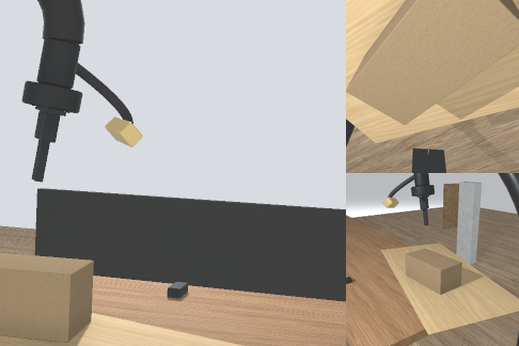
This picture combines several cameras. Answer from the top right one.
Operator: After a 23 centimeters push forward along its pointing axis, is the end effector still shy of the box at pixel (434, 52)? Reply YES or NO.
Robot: NO
